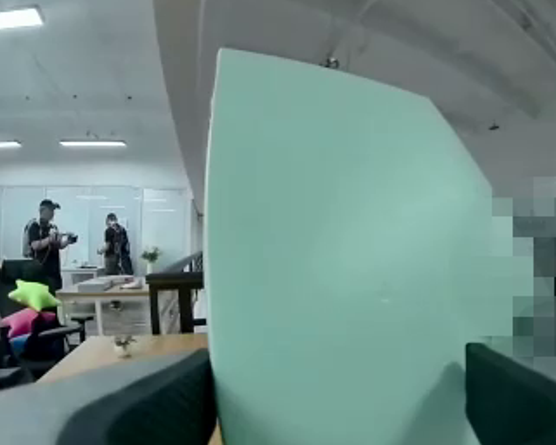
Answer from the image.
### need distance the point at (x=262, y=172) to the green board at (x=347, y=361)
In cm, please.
About 8.2 centimeters

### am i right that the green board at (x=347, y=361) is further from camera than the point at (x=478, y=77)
No

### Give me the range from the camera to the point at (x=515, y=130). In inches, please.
About 155.1 inches

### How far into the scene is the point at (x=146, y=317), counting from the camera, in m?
About 4.361 meters

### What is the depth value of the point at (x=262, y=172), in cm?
About 11.1 centimeters

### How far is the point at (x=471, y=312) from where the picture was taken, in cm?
About 9.3 centimeters

